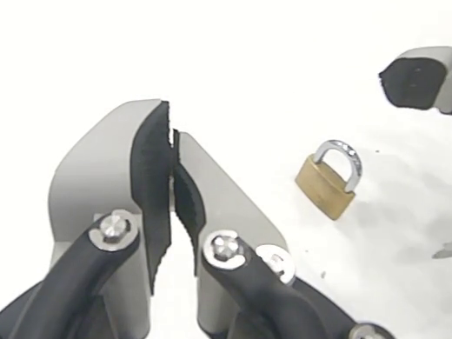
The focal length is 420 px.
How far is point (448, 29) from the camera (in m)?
0.518
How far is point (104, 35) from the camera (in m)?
0.441
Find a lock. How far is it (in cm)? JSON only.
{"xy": [328, 179], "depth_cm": 30.9}
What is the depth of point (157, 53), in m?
0.430
